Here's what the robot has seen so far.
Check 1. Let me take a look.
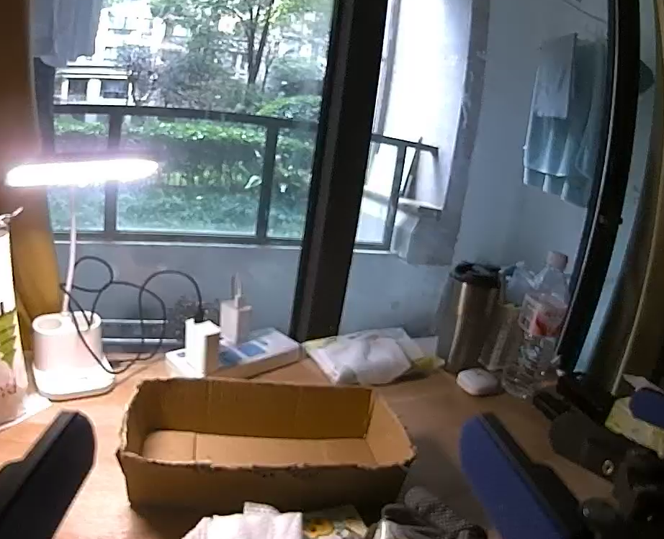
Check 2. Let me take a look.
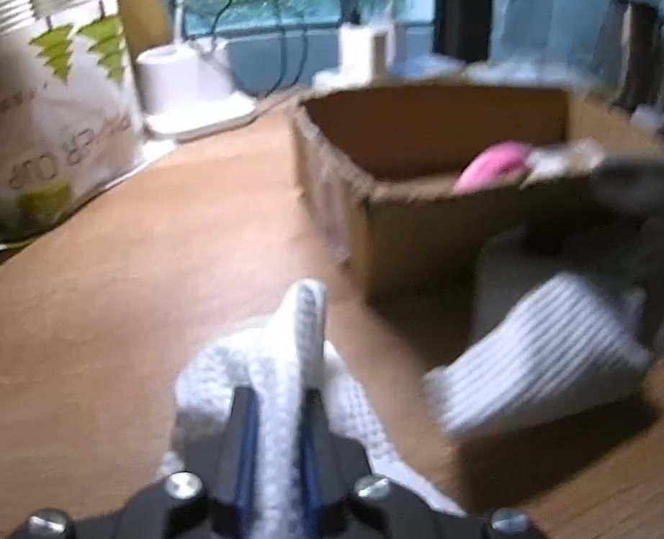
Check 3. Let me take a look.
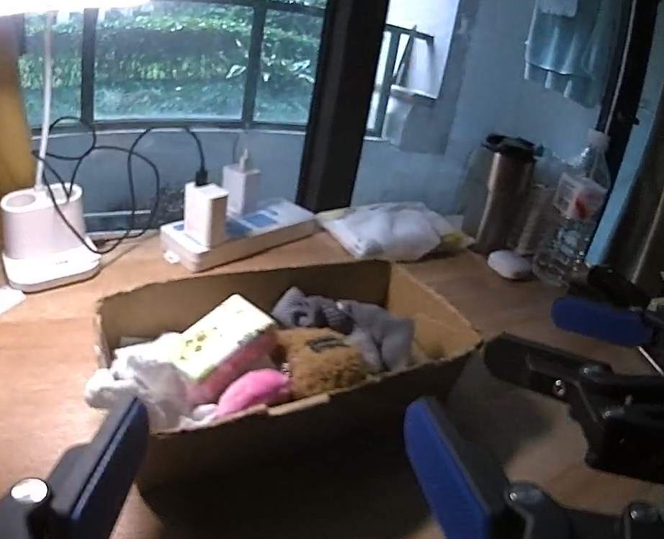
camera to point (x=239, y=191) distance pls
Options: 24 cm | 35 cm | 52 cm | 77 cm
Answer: 52 cm
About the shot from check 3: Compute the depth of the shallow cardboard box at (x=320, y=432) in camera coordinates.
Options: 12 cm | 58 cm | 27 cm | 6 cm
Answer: 27 cm
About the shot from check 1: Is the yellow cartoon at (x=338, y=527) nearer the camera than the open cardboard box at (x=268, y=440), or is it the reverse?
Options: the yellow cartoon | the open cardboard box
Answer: the yellow cartoon
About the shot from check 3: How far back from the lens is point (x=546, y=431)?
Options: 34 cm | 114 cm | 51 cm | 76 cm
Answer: 34 cm
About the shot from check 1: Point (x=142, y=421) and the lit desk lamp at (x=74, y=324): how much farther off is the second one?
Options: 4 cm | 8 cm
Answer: 8 cm
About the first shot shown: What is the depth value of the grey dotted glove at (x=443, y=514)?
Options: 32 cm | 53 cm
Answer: 32 cm
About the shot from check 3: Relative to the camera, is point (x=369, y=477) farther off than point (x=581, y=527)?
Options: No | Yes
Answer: Yes
